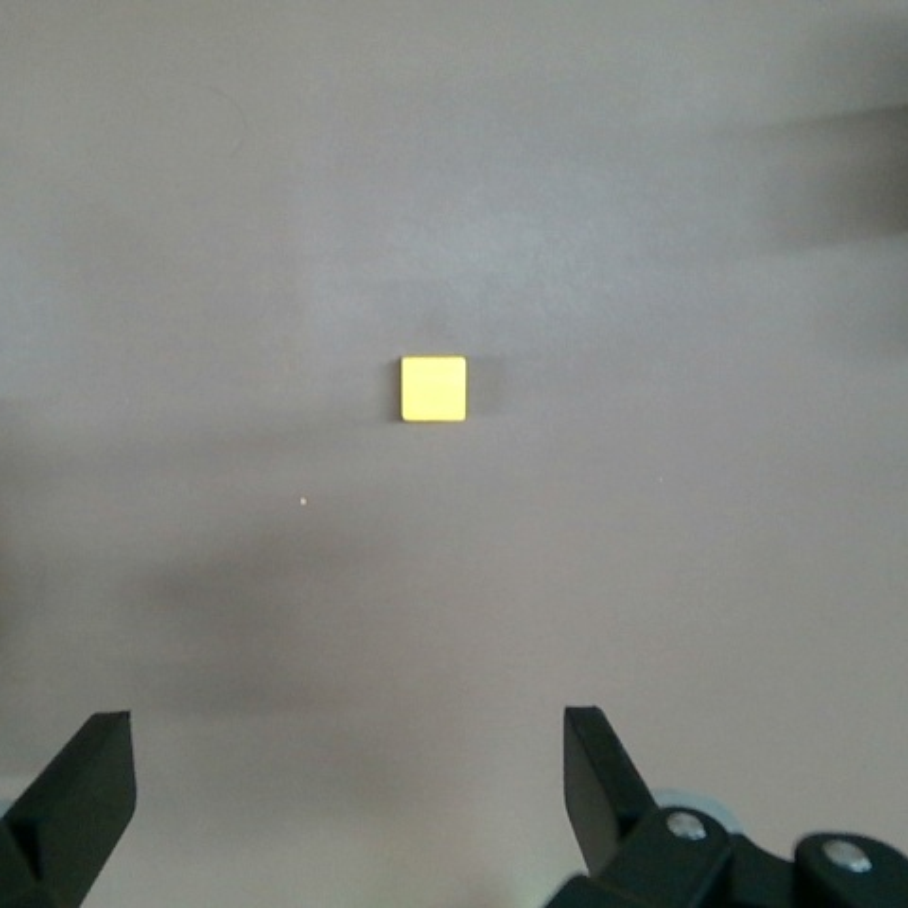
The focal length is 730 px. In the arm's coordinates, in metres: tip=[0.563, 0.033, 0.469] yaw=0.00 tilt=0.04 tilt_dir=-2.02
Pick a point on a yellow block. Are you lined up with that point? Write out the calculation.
Yellow block: at (434, 379)
Spot straight below the gripper: (390, 442)
Gap right in the picture ~ 0.035 m
Gap up in the picture ~ 0.056 m
Picture right, in the arm's axes = (cos(yaw), sin(yaw)) = (cos(0.00), sin(0.00)) = (1.000, 0.000)
Picture up, in the arm's axes = (-sin(yaw), cos(yaw)) = (0.000, 1.000)
Move = gap right * picture right + gap up * picture up = 0.035 * (1.000, 0.000) + 0.056 * (0.000, 1.000) = (0.035, 0.056) m
New position = tip + move = (0.563, 0.033) + (0.035, 0.056) = (0.598, 0.089) m
Length of the move = sqrt(0.035**2 + 0.056**2) = 0.066 m
Lined up (within 0.02 m)? 0.066 >= 0.02, so no
